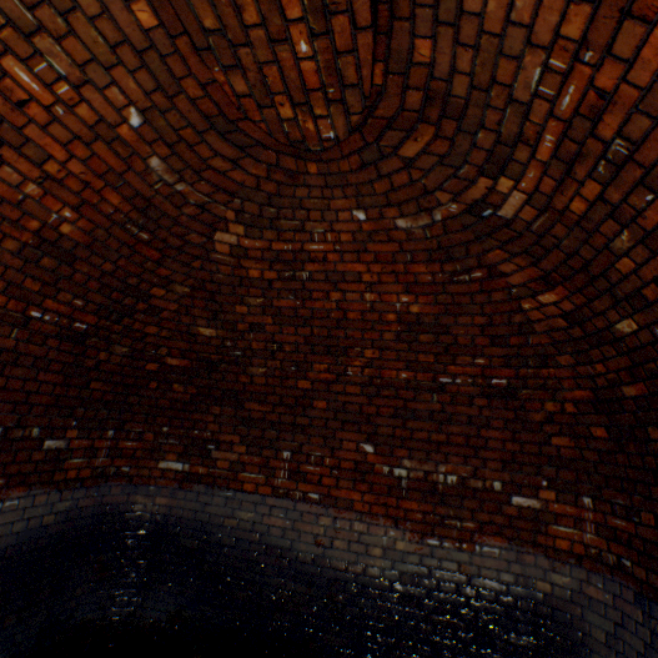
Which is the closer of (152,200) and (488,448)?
(152,200)

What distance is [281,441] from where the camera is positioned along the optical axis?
157 inches

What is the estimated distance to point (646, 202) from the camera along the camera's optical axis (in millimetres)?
1850

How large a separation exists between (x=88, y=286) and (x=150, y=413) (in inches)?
64.6

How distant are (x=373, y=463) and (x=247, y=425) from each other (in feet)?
4.42

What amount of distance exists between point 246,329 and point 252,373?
48 centimetres

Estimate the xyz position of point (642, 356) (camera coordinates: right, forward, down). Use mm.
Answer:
(1826, 2436, 172)

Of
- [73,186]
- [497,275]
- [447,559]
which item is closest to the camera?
[73,186]

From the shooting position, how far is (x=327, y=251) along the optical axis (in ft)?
11.0

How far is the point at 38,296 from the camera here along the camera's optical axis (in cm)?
275

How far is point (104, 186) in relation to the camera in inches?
101

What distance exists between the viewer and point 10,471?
113 inches

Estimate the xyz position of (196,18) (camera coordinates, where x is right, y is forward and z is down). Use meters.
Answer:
(-0.56, 1.75, -1.30)

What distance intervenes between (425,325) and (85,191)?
2.72m

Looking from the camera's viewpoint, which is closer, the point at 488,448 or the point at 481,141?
the point at 481,141

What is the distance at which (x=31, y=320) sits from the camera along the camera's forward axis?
2.79 m

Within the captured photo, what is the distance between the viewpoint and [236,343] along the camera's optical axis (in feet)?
13.2

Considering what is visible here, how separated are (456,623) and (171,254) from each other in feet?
13.2

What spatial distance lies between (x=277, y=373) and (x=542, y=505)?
8.61ft

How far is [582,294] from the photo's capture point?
8.66ft

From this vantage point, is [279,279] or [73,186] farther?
[279,279]

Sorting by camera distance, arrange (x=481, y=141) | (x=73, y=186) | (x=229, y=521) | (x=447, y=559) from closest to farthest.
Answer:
(x=481, y=141)
(x=73, y=186)
(x=447, y=559)
(x=229, y=521)

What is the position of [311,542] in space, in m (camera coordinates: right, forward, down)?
(-0.18, 3.74, 2.08)
